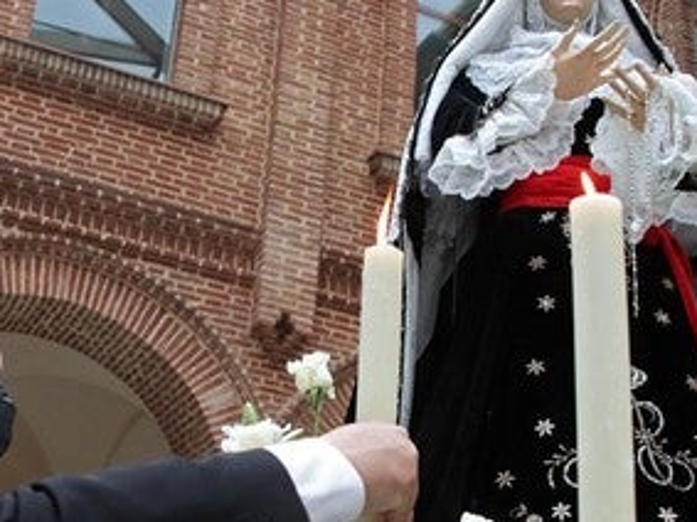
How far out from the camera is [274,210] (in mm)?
8552

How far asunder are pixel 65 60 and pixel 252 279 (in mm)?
1864

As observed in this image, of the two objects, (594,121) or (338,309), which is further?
(338,309)

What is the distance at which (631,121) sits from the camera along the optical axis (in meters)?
3.30

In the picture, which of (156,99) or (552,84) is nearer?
(552,84)

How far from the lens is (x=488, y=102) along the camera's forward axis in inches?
134

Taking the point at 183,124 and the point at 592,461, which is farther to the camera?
the point at 183,124

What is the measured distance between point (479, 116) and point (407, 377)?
0.74 metres

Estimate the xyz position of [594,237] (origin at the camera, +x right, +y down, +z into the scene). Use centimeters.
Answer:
(23, -2, 120)

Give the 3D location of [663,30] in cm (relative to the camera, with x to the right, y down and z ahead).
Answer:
(260, -190, 1087)

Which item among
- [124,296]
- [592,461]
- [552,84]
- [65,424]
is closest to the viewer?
[592,461]

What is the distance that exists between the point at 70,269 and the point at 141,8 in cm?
241

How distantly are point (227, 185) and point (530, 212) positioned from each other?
555cm

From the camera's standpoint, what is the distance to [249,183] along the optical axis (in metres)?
8.72

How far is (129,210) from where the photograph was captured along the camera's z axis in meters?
8.14

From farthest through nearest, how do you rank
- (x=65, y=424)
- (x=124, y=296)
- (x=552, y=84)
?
(x=65, y=424)
(x=124, y=296)
(x=552, y=84)

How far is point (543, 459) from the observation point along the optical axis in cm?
281

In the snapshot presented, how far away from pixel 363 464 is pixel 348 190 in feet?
26.0

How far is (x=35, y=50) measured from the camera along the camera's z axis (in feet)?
27.1

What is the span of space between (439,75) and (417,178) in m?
0.33

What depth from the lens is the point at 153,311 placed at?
7.98 m

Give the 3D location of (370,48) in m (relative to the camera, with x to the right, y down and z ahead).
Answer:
(0.16, -1.59, 9.74)

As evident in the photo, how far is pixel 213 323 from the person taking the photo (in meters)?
8.07
